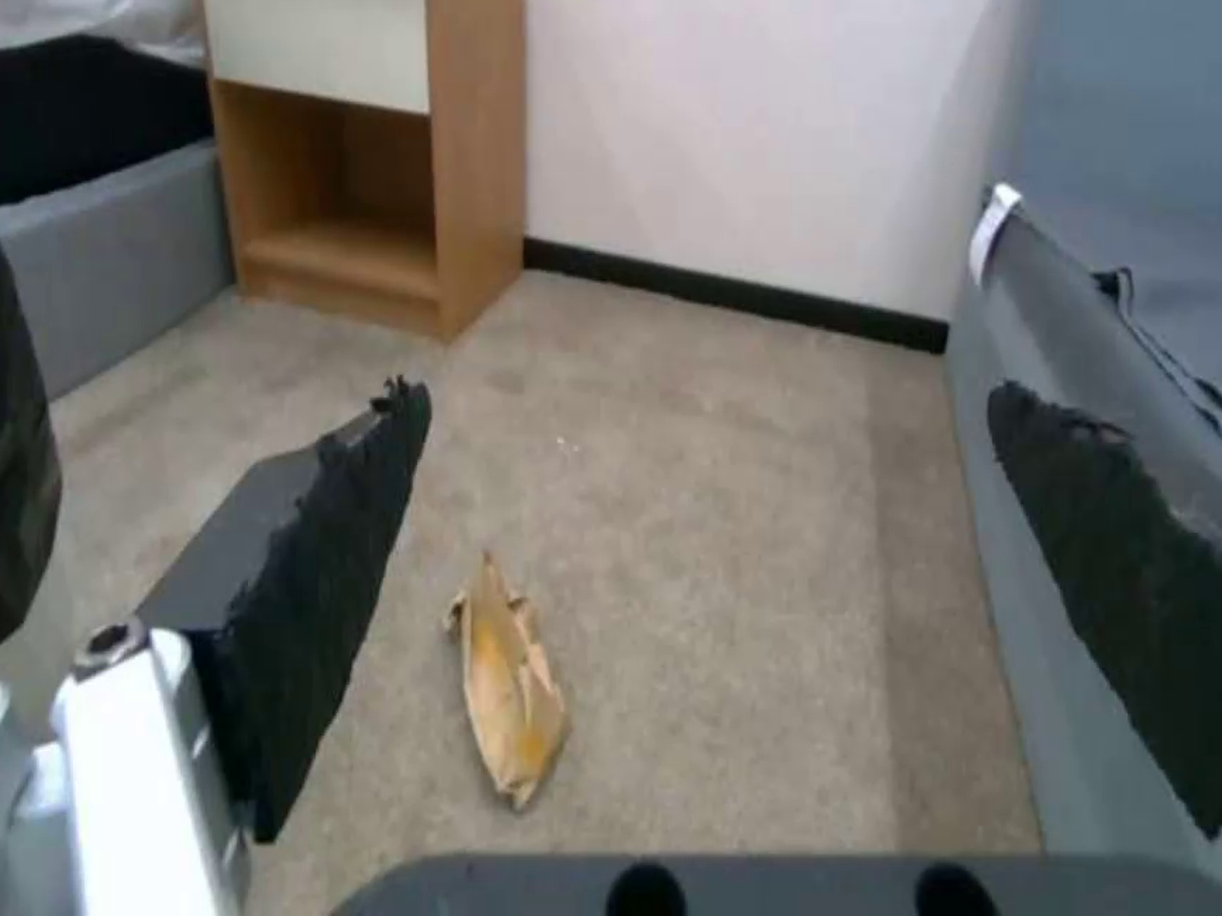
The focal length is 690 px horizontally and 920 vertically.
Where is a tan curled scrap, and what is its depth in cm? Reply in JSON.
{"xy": [508, 679], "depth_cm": 58.5}
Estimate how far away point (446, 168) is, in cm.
105.0
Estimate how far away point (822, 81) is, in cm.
115.9
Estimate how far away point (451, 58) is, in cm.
102.4
